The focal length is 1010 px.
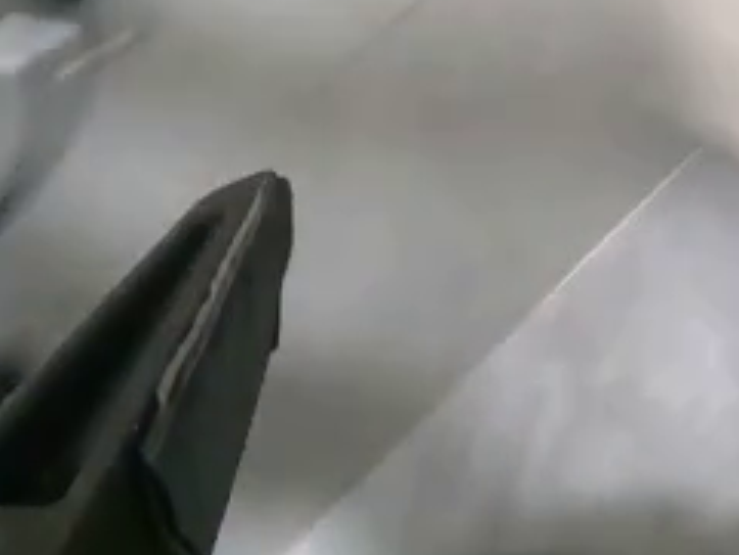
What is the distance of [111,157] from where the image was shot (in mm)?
749

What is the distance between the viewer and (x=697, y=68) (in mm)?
886

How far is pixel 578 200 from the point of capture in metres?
1.001

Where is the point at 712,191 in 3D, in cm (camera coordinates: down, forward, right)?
(-9.2, 103.5, 36.9)

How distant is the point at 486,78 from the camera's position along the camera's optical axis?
858mm

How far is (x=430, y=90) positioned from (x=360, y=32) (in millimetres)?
90

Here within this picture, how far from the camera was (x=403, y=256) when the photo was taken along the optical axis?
0.928 meters

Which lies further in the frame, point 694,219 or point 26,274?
point 694,219

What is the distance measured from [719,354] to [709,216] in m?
0.166

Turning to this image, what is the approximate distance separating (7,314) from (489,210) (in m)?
0.406

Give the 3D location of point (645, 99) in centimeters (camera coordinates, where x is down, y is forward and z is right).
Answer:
(-17.8, 96.7, 27.5)

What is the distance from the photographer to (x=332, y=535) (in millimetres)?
1069

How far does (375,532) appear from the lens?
1042 millimetres

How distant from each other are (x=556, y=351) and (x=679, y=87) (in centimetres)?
30.0

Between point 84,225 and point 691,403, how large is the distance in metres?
0.546

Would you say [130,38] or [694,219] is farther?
[694,219]

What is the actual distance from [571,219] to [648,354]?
0.518 ft

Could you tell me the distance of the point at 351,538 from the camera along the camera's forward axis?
105.4cm

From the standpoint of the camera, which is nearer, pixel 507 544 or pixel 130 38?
pixel 130 38

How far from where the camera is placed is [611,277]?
3.434ft

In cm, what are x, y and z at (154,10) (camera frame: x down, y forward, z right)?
(-17.7, 70.3, -13.6)
